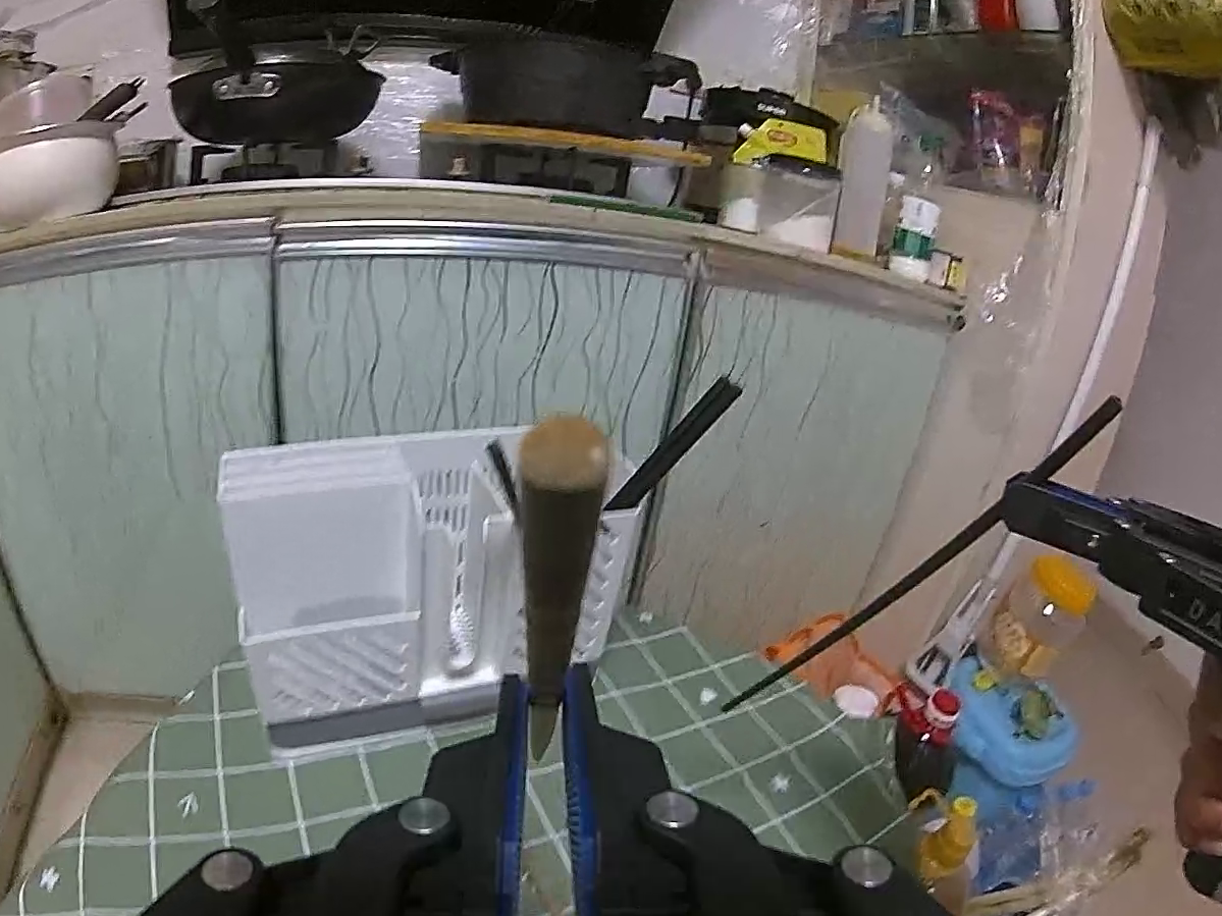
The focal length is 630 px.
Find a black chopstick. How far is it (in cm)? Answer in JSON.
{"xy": [722, 392], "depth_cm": 33.7}
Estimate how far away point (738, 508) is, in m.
0.807
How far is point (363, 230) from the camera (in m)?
0.552
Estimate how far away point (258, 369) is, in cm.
60.3
